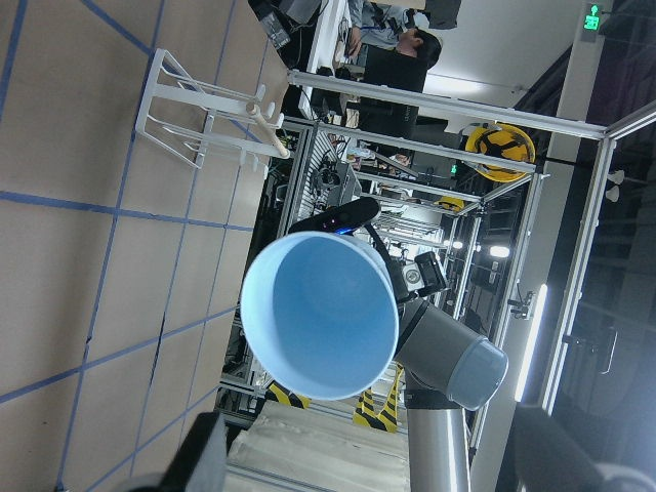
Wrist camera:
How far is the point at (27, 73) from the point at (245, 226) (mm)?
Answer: 834 millimeters.
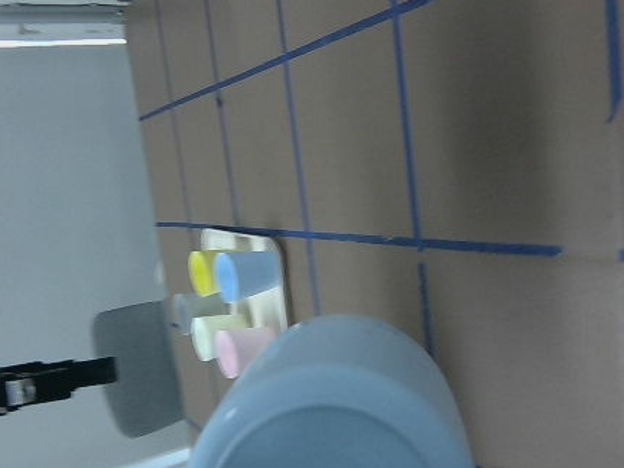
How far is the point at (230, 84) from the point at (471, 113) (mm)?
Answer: 529 millimeters.
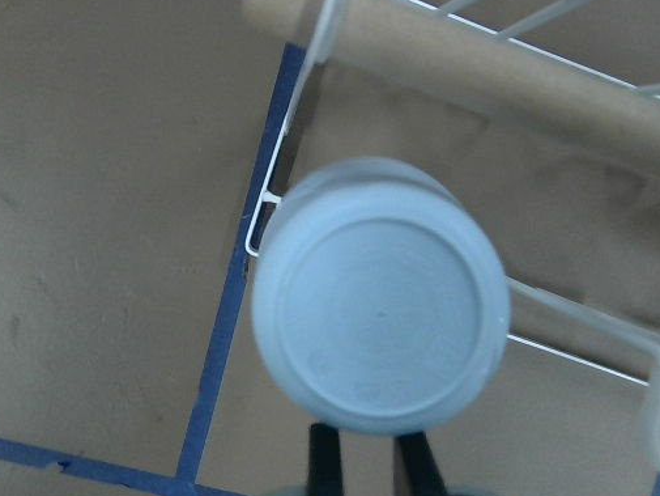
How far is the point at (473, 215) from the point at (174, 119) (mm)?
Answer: 146 millimeters.
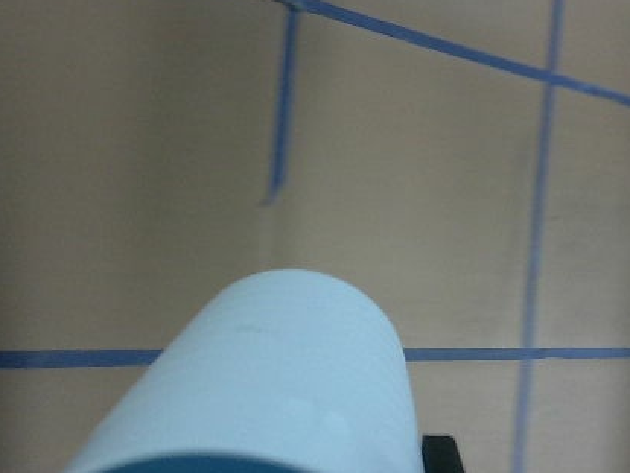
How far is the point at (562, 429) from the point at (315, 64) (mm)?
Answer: 389 millimeters.
